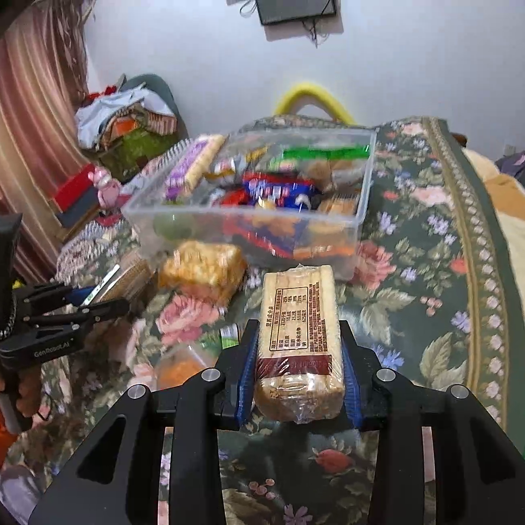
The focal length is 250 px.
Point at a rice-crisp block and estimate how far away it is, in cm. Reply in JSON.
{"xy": [204, 268], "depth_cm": 19.6}
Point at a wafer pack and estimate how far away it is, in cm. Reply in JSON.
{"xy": [298, 335], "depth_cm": 10.6}
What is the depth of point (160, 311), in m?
0.214
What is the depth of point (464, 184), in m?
0.274
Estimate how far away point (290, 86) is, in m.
1.138
